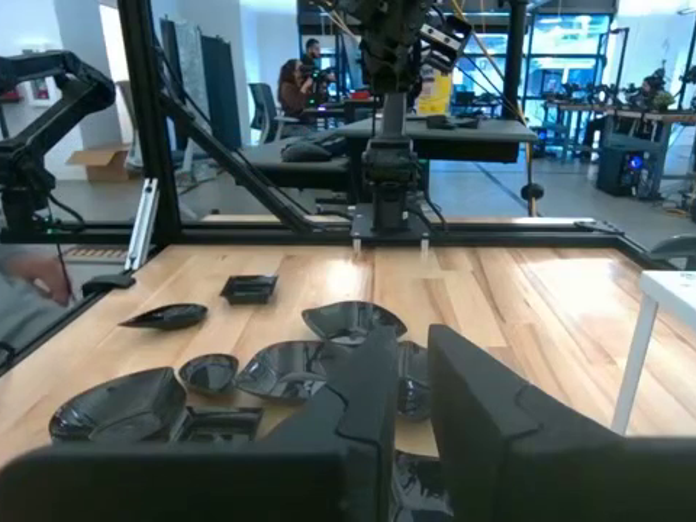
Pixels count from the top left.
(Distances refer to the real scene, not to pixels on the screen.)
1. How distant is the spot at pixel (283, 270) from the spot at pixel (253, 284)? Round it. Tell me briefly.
Approximately 3 in.
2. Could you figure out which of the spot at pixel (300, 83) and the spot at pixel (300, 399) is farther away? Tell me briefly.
Probably the spot at pixel (300, 83).
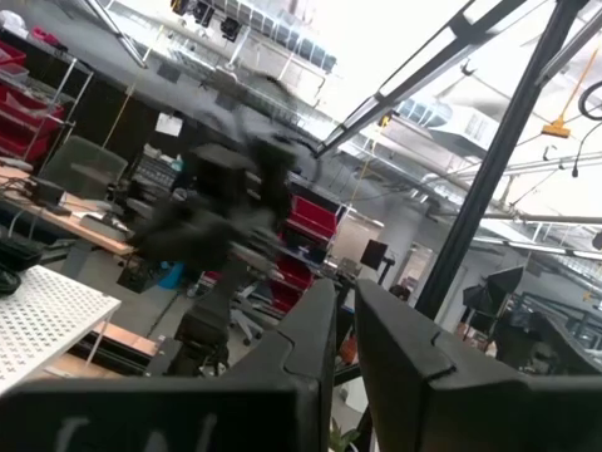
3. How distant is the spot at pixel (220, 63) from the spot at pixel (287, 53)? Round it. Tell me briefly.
Approximately 28 in.
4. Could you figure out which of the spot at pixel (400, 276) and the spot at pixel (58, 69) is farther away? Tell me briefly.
Probably the spot at pixel (400, 276).
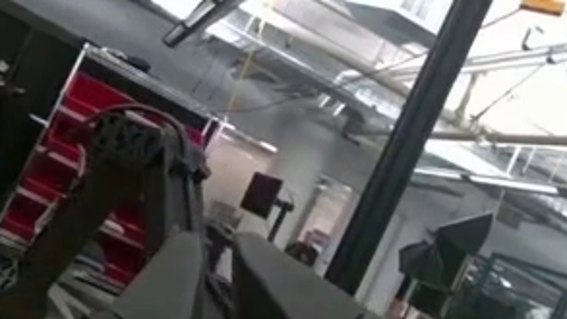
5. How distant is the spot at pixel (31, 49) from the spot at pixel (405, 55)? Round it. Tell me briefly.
Approximately 98 in.
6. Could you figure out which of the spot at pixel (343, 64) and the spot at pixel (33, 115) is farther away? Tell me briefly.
Probably the spot at pixel (343, 64).
